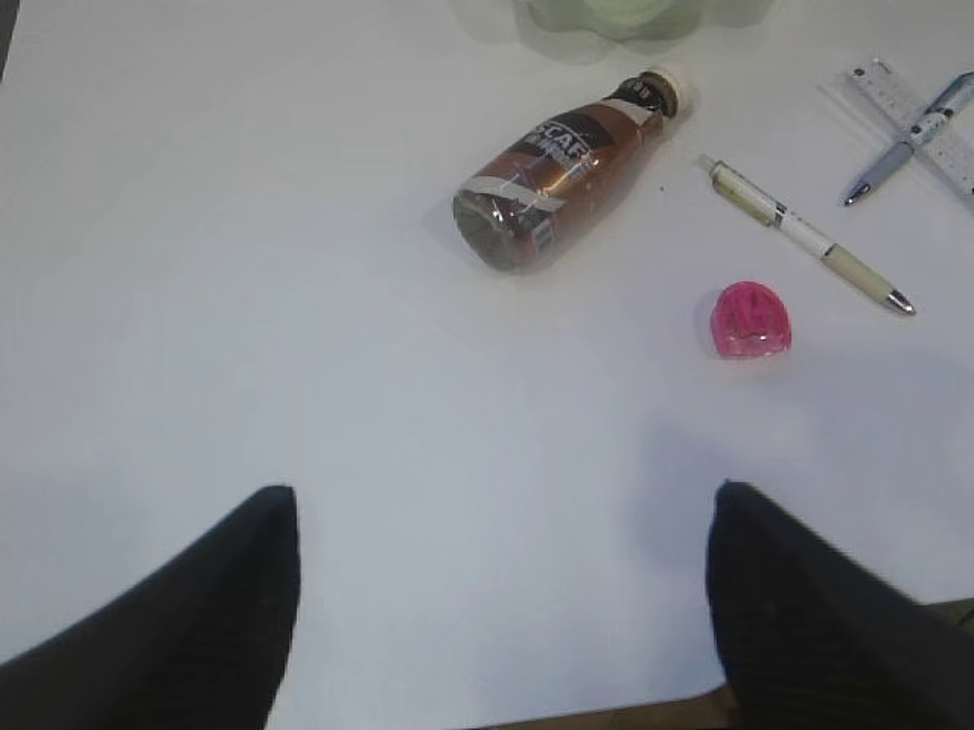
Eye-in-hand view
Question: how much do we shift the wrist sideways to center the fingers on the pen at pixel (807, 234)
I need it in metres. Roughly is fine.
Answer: 0.18 metres right

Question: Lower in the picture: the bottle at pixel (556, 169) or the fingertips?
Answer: the fingertips

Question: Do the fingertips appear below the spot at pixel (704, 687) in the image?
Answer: no

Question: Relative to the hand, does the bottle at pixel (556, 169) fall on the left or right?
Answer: right

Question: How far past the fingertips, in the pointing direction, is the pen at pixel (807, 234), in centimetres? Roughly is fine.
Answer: about 32 centimetres

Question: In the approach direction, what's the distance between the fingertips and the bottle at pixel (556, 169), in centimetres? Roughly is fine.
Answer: about 31 centimetres

